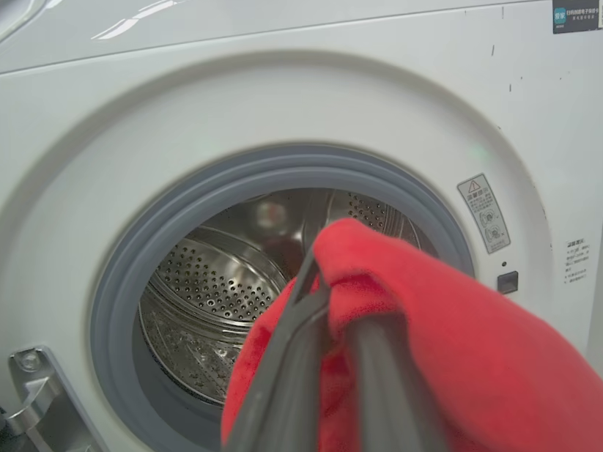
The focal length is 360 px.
Operator: What's the 3D distance the point at [176, 44] to the point at [337, 52]?
Robot: around 0.098 metres
Operator: depth from camera for the point at [277, 220]
Robot: around 0.698 metres
Operator: I want the one farther from the camera, the point at [176, 44] or the point at [433, 175].
Robot: the point at [433, 175]
Operator: In three-dimensional space, how far apart are the point at [433, 175] and the point at [57, 123]?
Robot: around 0.263 metres
Operator: Is the camera more than 0.54 metres away from the point at [337, 52]? (Y/N)
Robot: N
Operator: Is it the case that the point at [305, 234] is closer to the camera than the point at [57, 123]? (Y/N)
Robot: N
